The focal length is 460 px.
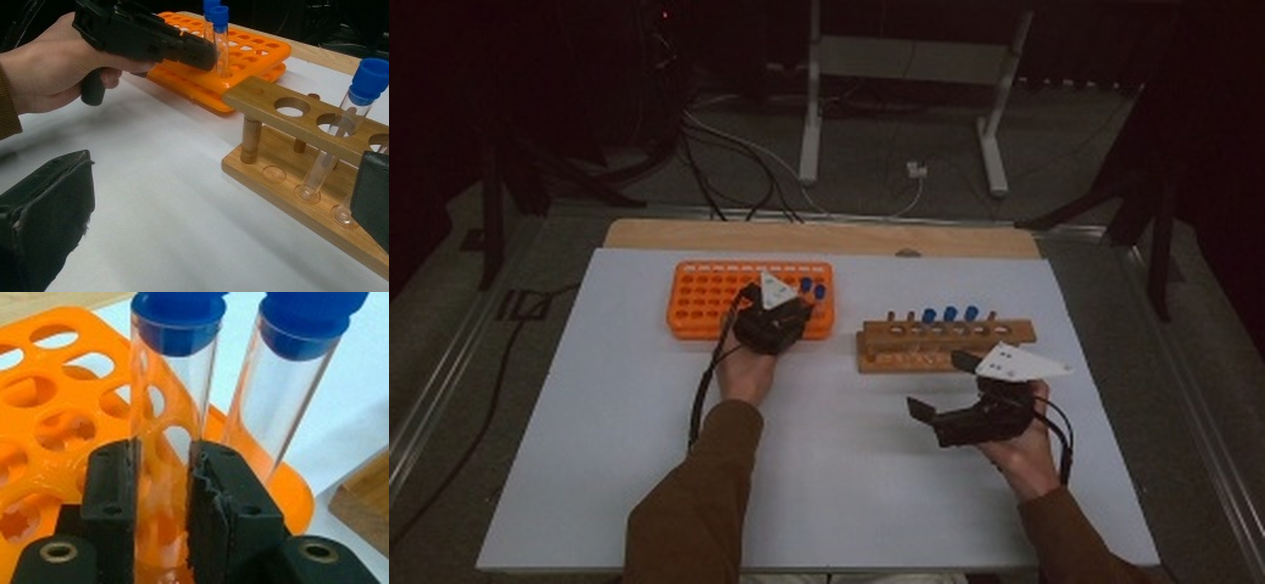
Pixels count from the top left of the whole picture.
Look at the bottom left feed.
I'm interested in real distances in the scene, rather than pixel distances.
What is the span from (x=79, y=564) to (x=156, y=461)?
2.1cm

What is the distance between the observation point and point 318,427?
21.8 centimetres

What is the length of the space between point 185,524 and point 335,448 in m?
0.137

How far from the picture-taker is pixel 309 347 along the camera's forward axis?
0.079m

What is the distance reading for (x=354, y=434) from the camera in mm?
218

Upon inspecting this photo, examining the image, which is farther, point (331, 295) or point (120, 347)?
point (120, 347)

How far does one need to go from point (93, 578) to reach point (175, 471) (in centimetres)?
2.3

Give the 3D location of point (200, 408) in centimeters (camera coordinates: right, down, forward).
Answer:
(0.1, -0.4, 7.0)

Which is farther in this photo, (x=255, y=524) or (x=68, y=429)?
(x=68, y=429)

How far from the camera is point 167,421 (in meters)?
0.069

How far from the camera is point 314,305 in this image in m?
0.072

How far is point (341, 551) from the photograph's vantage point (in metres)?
0.074

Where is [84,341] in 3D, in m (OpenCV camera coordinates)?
(-0.040, -0.035, 0.163)

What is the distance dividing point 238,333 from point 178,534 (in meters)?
0.199

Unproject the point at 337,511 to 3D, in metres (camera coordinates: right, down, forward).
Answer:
(0.052, 0.028, 0.180)

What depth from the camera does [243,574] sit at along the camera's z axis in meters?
0.076

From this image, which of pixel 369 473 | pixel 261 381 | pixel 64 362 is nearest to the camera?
pixel 261 381

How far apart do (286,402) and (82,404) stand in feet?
0.234

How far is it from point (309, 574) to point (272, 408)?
35mm

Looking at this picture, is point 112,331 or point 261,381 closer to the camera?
point 261,381

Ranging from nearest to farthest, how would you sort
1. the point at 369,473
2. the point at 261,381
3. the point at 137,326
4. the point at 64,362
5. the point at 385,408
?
the point at 137,326 → the point at 261,381 → the point at 64,362 → the point at 369,473 → the point at 385,408

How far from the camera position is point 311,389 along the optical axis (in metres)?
0.091

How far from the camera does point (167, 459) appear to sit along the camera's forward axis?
7.5cm
